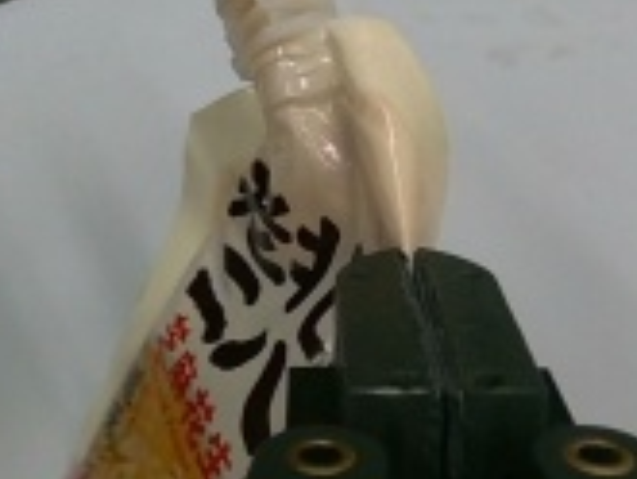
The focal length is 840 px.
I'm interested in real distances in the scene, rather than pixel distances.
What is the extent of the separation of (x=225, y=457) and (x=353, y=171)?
0.187 feet

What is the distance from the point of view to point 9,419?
9.02 inches

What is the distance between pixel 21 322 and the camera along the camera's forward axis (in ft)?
0.813

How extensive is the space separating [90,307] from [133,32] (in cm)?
12.4

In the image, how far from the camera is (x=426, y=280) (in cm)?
10.0

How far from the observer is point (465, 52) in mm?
320

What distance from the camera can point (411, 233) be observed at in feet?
0.382

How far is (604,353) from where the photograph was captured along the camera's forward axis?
24.2 centimetres

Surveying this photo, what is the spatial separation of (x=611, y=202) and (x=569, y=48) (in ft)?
0.251

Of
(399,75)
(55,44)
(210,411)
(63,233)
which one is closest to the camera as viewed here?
(399,75)

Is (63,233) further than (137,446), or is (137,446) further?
(63,233)

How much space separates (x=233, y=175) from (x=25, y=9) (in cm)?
22.1

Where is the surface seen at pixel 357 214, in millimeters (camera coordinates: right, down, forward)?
(6, -4, 126)

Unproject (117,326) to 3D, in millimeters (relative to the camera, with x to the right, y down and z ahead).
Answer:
(-59, 26, 247)

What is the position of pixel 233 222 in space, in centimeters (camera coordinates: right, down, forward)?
(-1.5, -0.3, 15.2)

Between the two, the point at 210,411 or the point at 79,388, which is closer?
the point at 210,411

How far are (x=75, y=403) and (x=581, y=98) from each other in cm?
20.3

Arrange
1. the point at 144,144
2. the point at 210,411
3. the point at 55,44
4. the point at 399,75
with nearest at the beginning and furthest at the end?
1. the point at 399,75
2. the point at 210,411
3. the point at 144,144
4. the point at 55,44

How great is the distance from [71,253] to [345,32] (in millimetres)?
158

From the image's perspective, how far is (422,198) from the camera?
12.2cm

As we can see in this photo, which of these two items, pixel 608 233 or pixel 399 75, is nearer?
pixel 399 75

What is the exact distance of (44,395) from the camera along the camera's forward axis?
0.234 m

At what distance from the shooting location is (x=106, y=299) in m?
0.253
